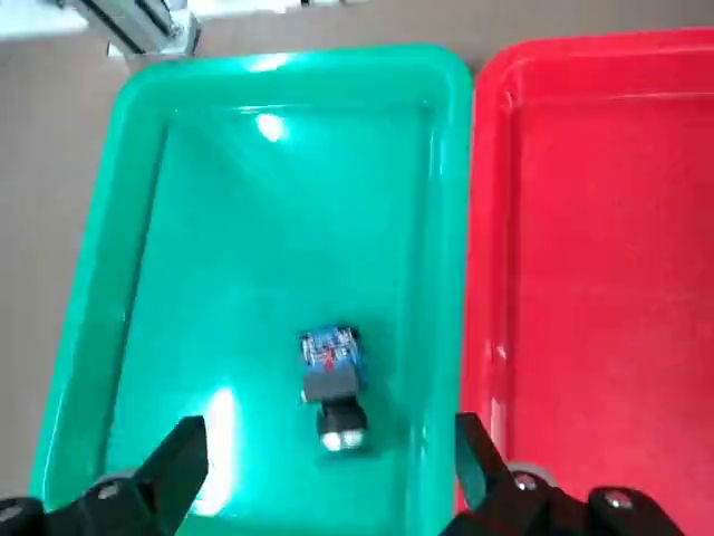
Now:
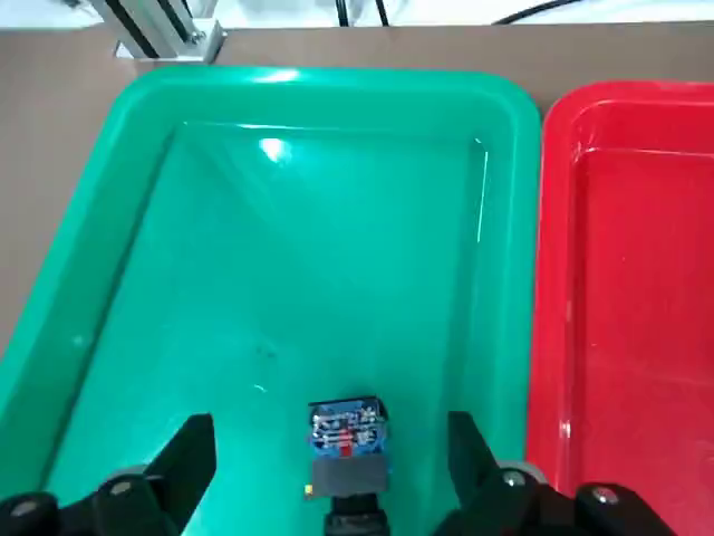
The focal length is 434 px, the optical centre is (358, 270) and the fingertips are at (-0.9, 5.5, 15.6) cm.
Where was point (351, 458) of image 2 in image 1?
[333, 371]
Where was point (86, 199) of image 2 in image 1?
[105, 189]
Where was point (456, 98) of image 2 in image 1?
[402, 69]
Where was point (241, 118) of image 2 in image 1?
[223, 102]
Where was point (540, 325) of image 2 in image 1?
[473, 256]
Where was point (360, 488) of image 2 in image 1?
[341, 392]
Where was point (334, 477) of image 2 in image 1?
[321, 386]
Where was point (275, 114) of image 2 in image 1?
[251, 96]
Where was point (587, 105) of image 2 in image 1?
[511, 63]
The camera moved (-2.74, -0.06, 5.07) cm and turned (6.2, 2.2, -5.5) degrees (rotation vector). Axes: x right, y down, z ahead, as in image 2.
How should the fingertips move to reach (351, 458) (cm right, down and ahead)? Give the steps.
Same point in image 1: (333, 371)
Lens distortion: small
With the camera's turn undone = (333, 371) rotated by (-6.2, -2.2, 5.5) degrees = (303, 419)
Disparity in x = 303 - 351 = -48 px
Pixels from centre = 303 - 358 = -55 px
Depth = (focal length · move right - pixels from centre · move ahead) / disparity = (434 · (-2.74) - (-55) · 5.07) / (-48) = (-1189.16 - (-278.85)) / (-48) = -910.31 / (-48) = 19.0 cm
Right of the camera = (x - centre x) · depth / focal length = (351 - 358) · 19.0 / 434 = -0.3 cm
Down from the camera = (y - centre y) · depth / focal length = (458 - 270) · 19.0 / 434 = 8.2 cm
From the fingertips = (right, down, depth) - fingertips = (-0.3, 8.2, 19.0) - (-0.9, 5.5, 15.6) = (0.6, 2.7, 3.4) cm
Would the fingertips close on that exact spot? no
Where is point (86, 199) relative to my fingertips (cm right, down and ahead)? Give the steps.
Same point in image 1: (105, 189)
Lens distortion: small, but the parallax is too slight for a reliable depth
Estimated depth ≈ 25.4 cm
Right of the camera ≈ -16.1 cm
Down from the camera ≈ -4.2 cm
From the fingertips = (right, down, depth) - fingertips = (-16.1, -4.2, 25.4) - (-0.9, 5.5, 15.6) = (-15.2, -9.7, 9.8) cm
Would the fingertips close on that exact spot? no
